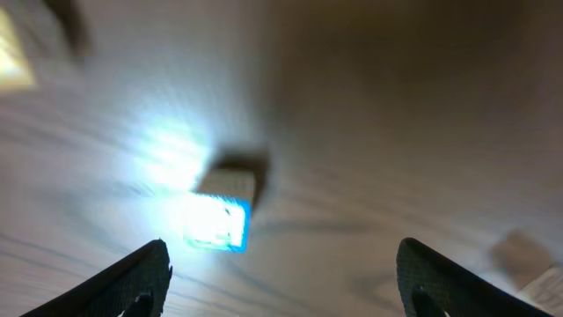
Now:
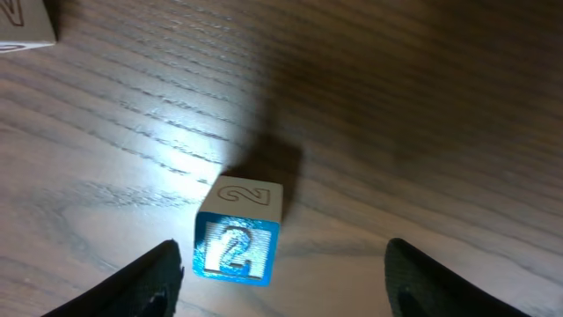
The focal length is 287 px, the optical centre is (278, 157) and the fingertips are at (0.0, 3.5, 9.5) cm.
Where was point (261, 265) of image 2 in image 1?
[239, 237]
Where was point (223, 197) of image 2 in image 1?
[209, 185]
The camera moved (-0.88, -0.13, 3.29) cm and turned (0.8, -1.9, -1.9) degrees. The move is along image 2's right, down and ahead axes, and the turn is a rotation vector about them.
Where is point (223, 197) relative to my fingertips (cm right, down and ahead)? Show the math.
In image 1: (209, 185)
Lens distortion: small, but there's too little parallax to triangulate reliably
Estimated depth ≈ 10.9 cm
Right of the camera = (x − centre x) × depth ÷ focal length = (223 − 278) × 10.9 ÷ 287 = -2.1 cm
Down from the camera = (y − centre y) × depth ÷ focal length = (197 − 157) × 10.9 ÷ 287 = 1.5 cm
From the fingertips = (right, down, depth) − fingertips = (-2.1, 1.5, 10.9) − (0.0, 3.5, 9.5) = (-2.1, -2.0, 1.4) cm
Between the fingers? no
